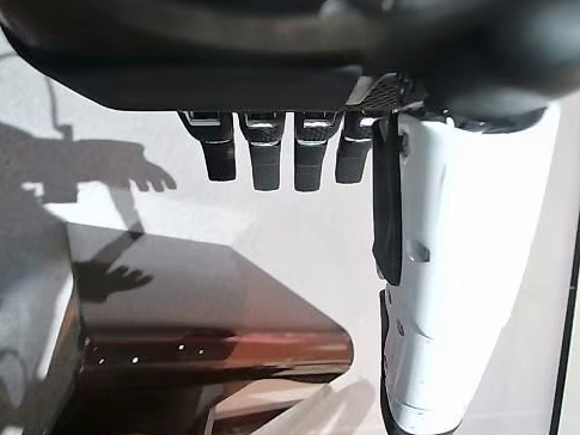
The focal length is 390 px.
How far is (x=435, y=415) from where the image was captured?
11.2 cm

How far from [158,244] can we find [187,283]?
18.6 centimetres

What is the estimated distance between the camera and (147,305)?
1.292 feet

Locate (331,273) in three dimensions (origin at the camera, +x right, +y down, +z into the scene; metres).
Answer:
(0.096, 0.135, 0.935)

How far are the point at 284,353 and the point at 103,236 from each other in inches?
14.41

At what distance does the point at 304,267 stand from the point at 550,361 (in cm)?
133.0

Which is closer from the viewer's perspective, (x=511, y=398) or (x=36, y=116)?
(x=36, y=116)

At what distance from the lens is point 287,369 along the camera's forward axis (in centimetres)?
41.3

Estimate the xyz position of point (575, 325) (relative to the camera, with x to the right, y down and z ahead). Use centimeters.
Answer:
(112.4, 42.8, 154.4)

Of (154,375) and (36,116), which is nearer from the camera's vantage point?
(154,375)

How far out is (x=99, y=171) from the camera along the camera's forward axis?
2.127 ft

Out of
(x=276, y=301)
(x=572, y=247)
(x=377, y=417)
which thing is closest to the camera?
(x=276, y=301)

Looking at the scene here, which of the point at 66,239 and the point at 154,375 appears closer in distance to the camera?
the point at 154,375

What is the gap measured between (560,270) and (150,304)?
170.9 centimetres

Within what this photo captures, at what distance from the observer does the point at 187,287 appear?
479 mm

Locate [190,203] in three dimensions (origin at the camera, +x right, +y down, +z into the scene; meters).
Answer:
(-0.190, -0.025, 0.735)

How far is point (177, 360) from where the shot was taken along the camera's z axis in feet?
1.123

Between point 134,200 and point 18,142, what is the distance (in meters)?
0.185

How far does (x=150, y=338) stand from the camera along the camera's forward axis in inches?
13.38

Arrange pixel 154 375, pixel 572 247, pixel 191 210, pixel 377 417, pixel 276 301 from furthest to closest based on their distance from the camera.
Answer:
1. pixel 572 247
2. pixel 377 417
3. pixel 191 210
4. pixel 276 301
5. pixel 154 375

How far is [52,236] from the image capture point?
0.621m

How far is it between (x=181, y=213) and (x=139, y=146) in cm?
13.9

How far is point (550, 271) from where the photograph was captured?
1.538m
